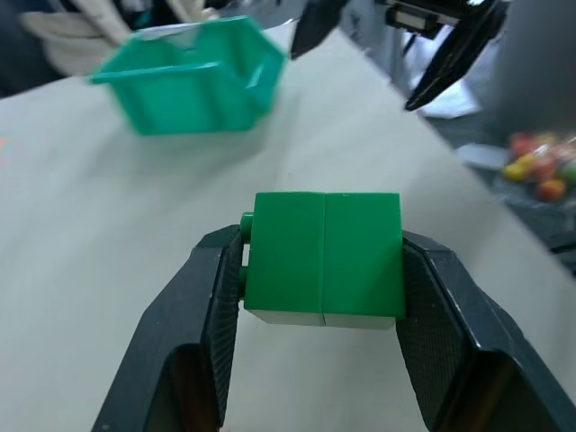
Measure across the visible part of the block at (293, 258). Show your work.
Real size ≈ 1.9 cm
Opposite edges: (248, 258), (321, 259)
Size in the image = √((321 − 248)² + (259 − 258)²) = 73 px
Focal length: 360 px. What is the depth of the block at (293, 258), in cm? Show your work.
Depth = focal length × real size ÷ size in the image = 360 × 1.9 ÷ 73 = 9.4 cm
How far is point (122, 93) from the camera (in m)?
0.378
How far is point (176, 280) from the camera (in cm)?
7.0
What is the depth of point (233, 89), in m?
0.351
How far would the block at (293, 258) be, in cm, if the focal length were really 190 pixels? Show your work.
Depth = focal length × real size ÷ size in the image = 190 × 1.9 ÷ 73 = 4.9 cm
